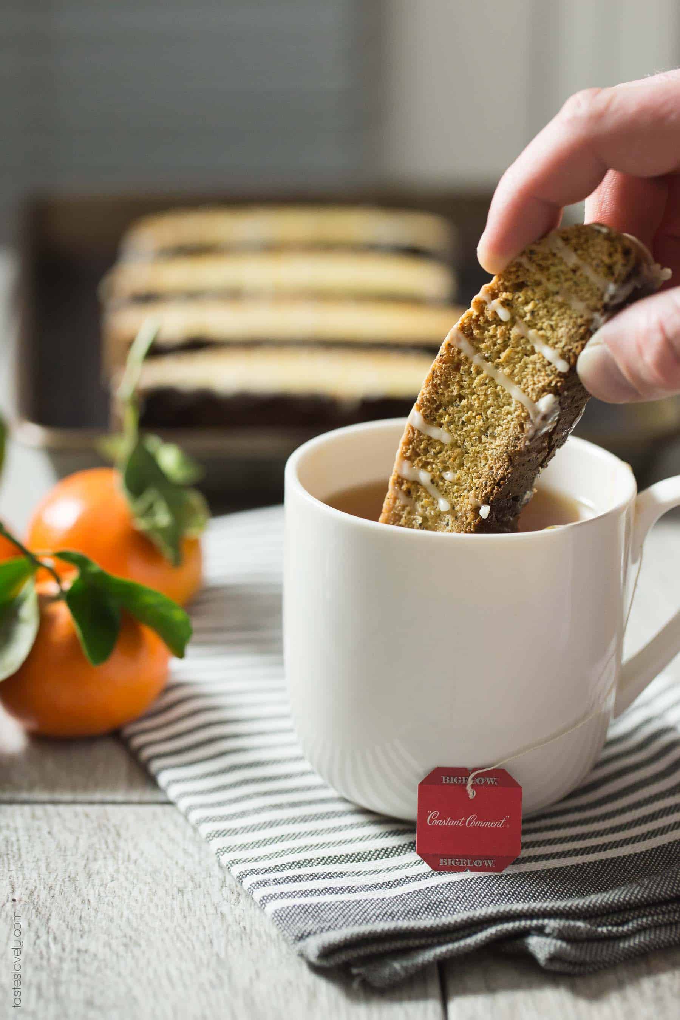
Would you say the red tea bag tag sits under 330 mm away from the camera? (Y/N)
N
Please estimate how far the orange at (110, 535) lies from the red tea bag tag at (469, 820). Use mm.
That's roughly 157 mm.
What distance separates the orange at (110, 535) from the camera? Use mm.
The orange at (110, 535) sits about 508 mm away.
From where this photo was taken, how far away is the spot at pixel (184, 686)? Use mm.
Looks like 498 mm.
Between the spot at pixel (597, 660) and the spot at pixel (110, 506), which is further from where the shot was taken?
The spot at pixel (110, 506) is farther.
